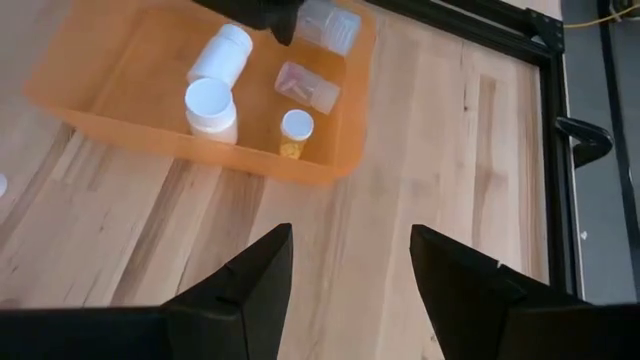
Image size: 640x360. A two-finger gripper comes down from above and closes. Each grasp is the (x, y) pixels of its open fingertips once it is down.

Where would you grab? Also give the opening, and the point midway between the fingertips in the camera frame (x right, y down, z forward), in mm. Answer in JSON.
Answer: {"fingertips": [[270, 74], [341, 114]], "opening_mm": 86, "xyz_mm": [-20, -92, 346]}

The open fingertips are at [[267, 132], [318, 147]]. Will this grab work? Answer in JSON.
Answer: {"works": true}

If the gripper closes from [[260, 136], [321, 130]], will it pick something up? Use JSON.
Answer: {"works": true}

